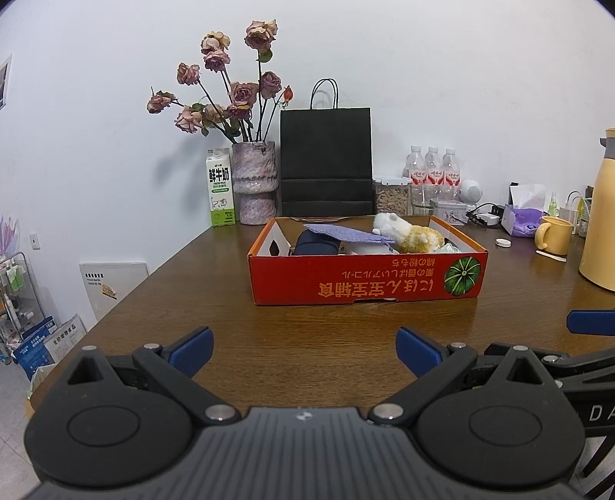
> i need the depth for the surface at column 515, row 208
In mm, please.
649
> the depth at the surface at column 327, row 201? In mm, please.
788
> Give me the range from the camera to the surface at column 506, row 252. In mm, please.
531
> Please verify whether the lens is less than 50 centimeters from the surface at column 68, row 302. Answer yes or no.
No
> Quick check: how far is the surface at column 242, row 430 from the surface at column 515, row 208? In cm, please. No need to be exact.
87
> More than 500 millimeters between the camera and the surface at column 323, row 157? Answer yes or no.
Yes
